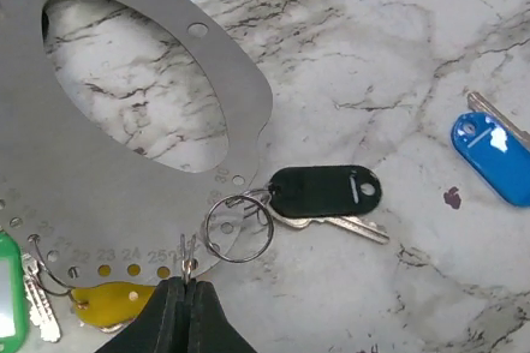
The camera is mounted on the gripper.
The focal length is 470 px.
[request] Counting items across the picture from one side, which side, right or left, should you count from for the yellow-tagged key at pixel column 105, row 305 to be counted before the black-tagged key at pixel column 338, row 190?
[reply] Left
[request] If the arm must stay on the far side of the yellow-tagged key at pixel column 105, row 305 from the black-tagged key at pixel column 338, row 190, which side of the yellow-tagged key at pixel column 105, row 305 should it be on, left or right?
[reply] Left
